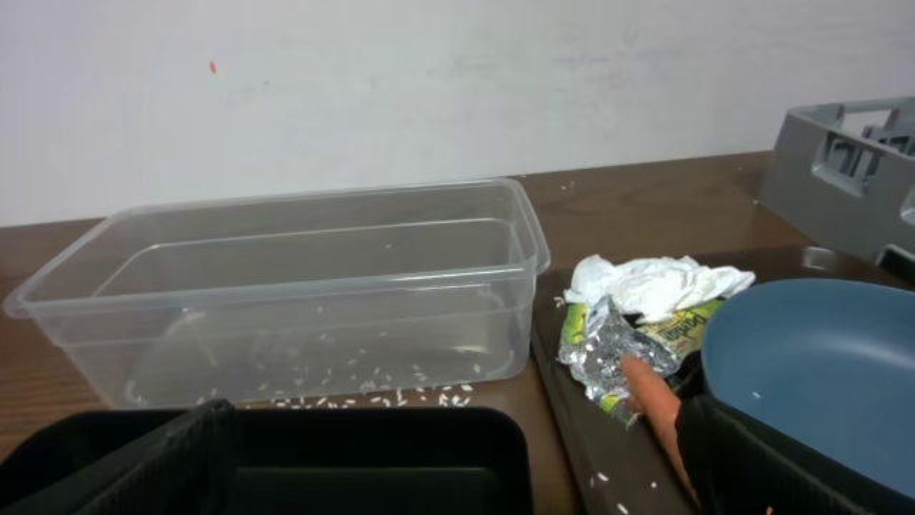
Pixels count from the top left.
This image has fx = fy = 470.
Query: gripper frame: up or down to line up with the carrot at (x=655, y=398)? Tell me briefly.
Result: The gripper should go down.
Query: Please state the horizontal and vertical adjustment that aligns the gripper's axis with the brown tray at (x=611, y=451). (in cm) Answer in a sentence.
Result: Move 8.7 centimetres to the right and 14.4 centimetres down to align with the brown tray.
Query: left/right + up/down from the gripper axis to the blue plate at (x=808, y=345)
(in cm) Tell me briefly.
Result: Move 23.3 centimetres to the right and 11.6 centimetres down.
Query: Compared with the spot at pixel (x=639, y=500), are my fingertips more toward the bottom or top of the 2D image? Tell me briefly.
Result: The fingertips are nearer the top of the 2D image than the spot at pixel (x=639, y=500).
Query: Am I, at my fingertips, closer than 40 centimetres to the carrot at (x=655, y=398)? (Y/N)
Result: Y
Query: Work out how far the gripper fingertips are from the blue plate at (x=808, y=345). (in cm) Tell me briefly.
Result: I estimate 31.7 centimetres.
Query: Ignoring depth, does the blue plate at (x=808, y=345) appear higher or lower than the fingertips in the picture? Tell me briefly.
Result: In the picture, the blue plate at (x=808, y=345) appears higher than the fingertips.
